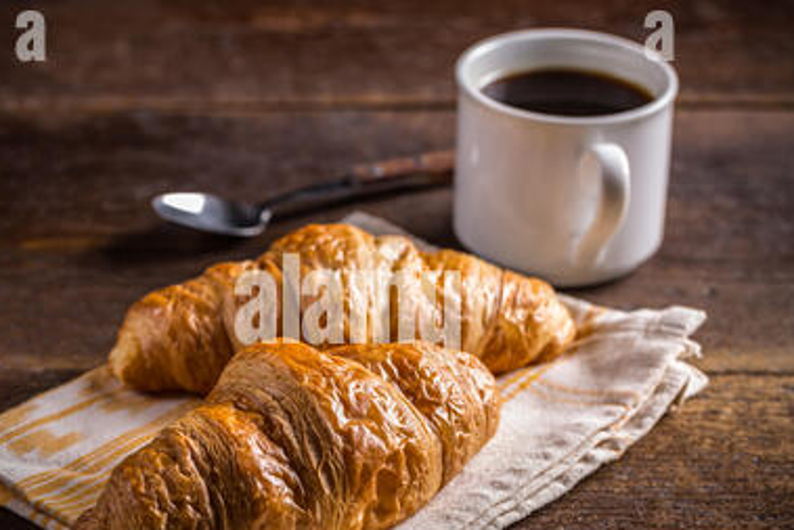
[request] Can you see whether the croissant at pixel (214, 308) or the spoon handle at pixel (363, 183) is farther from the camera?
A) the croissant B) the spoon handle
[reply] B)
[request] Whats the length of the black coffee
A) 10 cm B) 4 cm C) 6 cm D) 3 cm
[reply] C)
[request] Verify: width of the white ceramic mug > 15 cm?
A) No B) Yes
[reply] A)
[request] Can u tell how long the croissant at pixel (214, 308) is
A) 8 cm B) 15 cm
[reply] B)
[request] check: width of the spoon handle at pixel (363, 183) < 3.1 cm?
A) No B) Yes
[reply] B)
